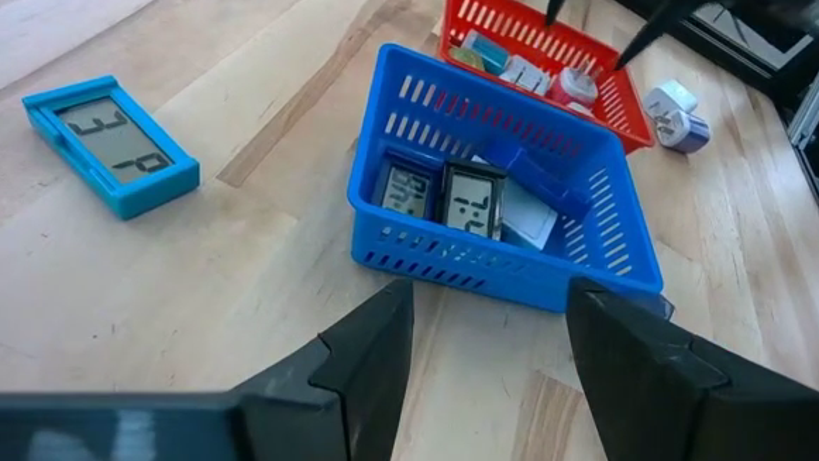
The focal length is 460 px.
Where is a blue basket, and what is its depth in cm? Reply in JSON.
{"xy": [437, 110], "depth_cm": 26.5}
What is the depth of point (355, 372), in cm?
6.3
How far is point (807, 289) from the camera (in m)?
0.387
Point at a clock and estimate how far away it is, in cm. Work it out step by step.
Location: (89, 120)
Opposite edges: (58, 89), (168, 199)
Size in pixels = √((168 − 58)² + (199 − 89)²) = 156 px
True size ≈ 6.4 cm
Depth = focal length × true size / size in pixels = 460 × 6.4 / 156 = 18.9 cm
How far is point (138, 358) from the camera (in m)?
0.163
